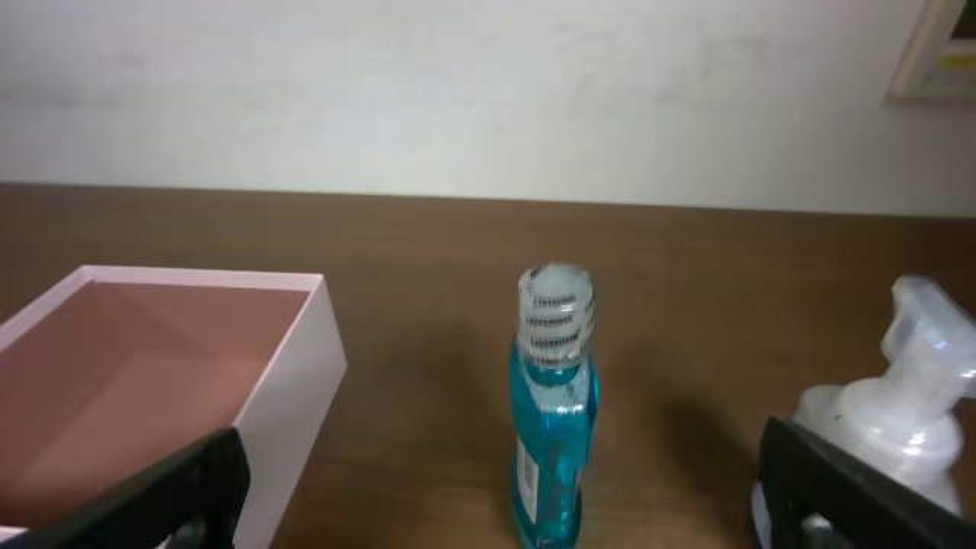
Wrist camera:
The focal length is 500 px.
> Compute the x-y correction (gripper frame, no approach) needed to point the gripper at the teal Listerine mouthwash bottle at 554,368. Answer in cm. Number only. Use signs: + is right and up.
[2.9, -4.9]
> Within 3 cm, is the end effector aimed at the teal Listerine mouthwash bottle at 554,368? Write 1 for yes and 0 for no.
0
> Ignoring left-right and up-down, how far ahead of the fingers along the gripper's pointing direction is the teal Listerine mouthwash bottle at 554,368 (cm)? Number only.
9.8
